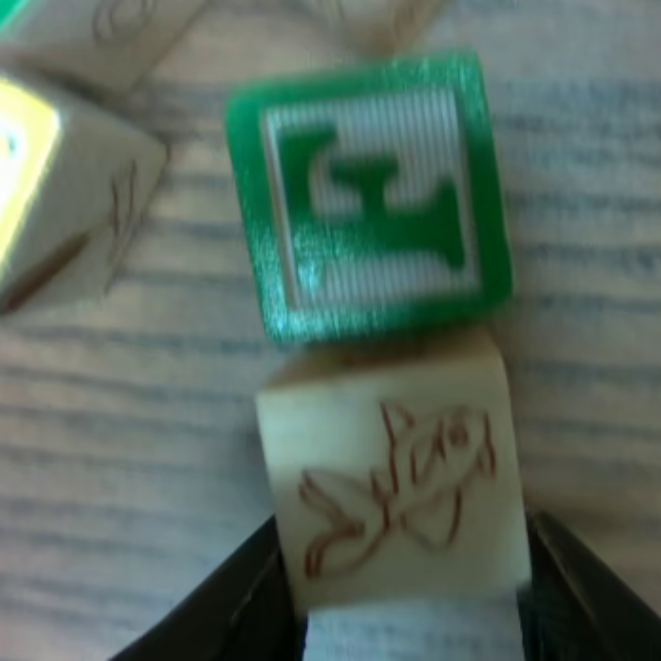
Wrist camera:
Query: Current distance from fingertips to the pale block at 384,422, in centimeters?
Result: 3.3
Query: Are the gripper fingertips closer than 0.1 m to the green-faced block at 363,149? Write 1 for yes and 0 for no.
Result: 1
